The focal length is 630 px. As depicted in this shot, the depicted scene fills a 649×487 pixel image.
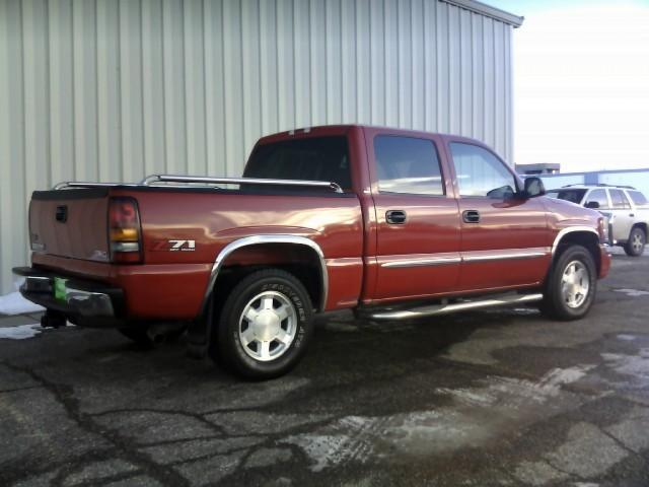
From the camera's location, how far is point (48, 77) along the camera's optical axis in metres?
8.13

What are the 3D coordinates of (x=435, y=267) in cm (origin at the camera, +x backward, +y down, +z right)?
(-525, 20, 92)

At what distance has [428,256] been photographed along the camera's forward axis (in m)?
5.19

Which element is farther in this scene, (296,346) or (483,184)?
(483,184)

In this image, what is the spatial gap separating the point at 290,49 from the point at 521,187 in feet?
17.7

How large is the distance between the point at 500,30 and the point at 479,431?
1172cm

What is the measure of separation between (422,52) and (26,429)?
33.9 feet

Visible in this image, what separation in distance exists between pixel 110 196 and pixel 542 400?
3.00 meters

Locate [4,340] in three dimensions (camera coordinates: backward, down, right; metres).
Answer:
(-5.90, 0.90, -2.99)

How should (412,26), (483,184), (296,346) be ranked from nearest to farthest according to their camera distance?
(296,346)
(483,184)
(412,26)

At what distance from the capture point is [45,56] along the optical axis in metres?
8.11

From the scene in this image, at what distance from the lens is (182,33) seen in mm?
9086

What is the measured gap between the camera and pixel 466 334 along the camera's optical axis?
6051 mm

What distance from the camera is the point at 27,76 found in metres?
8.00

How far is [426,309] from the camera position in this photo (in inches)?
209

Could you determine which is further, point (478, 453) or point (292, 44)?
point (292, 44)

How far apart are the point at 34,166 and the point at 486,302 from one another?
5.89m

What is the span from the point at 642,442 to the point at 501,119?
36.5 feet

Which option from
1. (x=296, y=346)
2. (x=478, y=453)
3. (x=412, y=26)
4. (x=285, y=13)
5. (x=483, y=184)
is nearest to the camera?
(x=478, y=453)

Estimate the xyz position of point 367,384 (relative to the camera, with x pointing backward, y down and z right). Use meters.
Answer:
(-4.46, 0.99, 0.30)

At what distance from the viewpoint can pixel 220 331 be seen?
418cm

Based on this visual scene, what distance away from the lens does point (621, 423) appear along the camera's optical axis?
367cm

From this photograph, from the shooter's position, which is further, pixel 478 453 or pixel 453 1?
pixel 453 1
